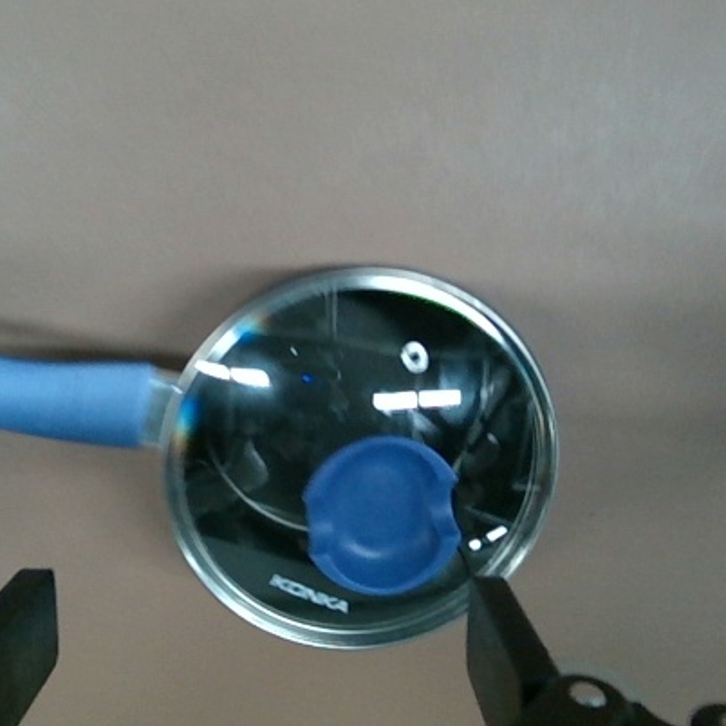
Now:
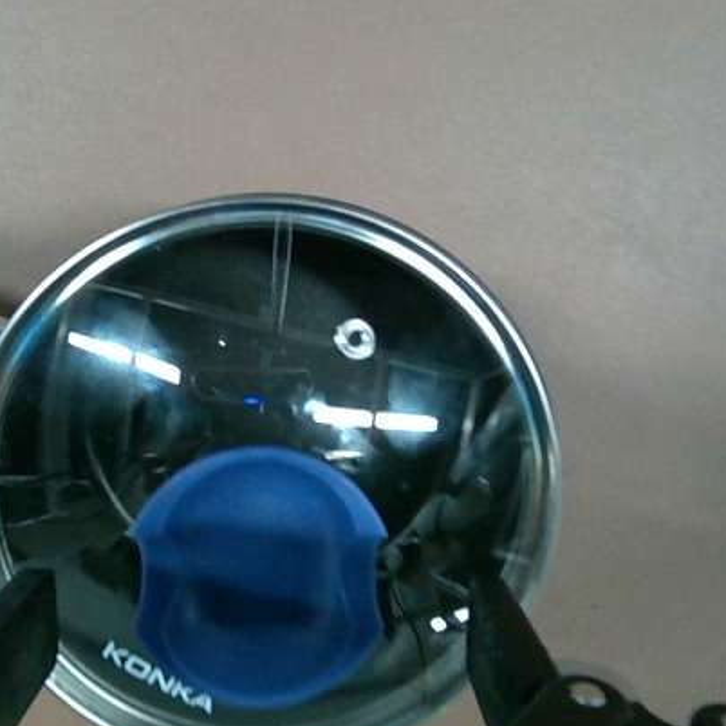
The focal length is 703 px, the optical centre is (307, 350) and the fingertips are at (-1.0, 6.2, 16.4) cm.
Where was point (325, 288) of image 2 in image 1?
[389, 322]
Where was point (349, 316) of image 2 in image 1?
[407, 340]
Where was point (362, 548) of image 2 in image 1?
[442, 489]
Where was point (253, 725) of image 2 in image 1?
[372, 620]
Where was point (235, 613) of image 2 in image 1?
[370, 539]
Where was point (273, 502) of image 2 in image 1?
[385, 470]
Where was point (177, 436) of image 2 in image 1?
[303, 436]
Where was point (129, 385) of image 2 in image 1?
[266, 407]
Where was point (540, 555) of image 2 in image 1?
[549, 483]
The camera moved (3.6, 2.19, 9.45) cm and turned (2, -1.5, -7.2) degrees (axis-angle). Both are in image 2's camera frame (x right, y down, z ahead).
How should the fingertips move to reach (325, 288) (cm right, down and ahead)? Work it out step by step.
In image 1: (389, 322)
Lens distortion: small
Corrected for the turn = (389, 322) rotated by (-2, 1.5, 7.2) degrees = (409, 358)
Shift in x = 409 − 325 = 84 px
Pixels from centre = 409 − 307 = 102 px
Depth = (focal length × move right − pixels from centre × move ahead) ÷ shift = (703 × 3.6 − 102 × 9.45) ÷ 84 = (2530.8 − 963.9) ÷ 84 = 1566.9 ÷ 84 = 18.7 cm
Right of the camera = (x − centre x) × depth ÷ focal length = (325 − 307) × 18.7 ÷ 703 = 0.5 cm
Down from the camera = (y − centre y) × depth ÷ focal length = (288 − 350) × 18.7 ÷ 703 = -1.6 cm
From the fingertips = (right, down, depth) − fingertips = (0.5, -1.6, 18.7) − (-1.0, 6.2, 16.4) = (1.5, -7.8, 2.3) cm
Would the fingertips close on that exact spot? no
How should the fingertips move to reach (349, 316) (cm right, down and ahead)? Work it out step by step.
In image 1: (407, 340)
Lens distortion: small
Corrected for the turn = (407, 340) rotated by (-2, 1.5, 7.2) degrees = (425, 378)
Shift in x = 425 − 349 = 76 px
Pixels from centre = 425 − 307 = 118 px
Depth = (focal length × move right − pixels from centre × move ahead) ÷ shift = (703 × 3.6 − 118 × 9.45) ÷ 76 = (2530.8 − 1115.1) ÷ 76 = 1415.7 ÷ 76 = 18.6 cm
Right of the camera = (x − centre x) × depth ÷ focal length = (349 − 307) × 18.6 ÷ 703 = 1.1 cm
Down from the camera = (y − centre y) × depth ÷ focal length = (316 − 350) × 18.6 ÷ 703 = -0.9 cm
From the fingertips = (right, down, depth) − fingertips = (1.1, -0.9, 18.6) − (-1.0, 6.2, 16.4) = (2.1, -7.1, 2.2) cm
Would the fingertips close on that exact spot? no
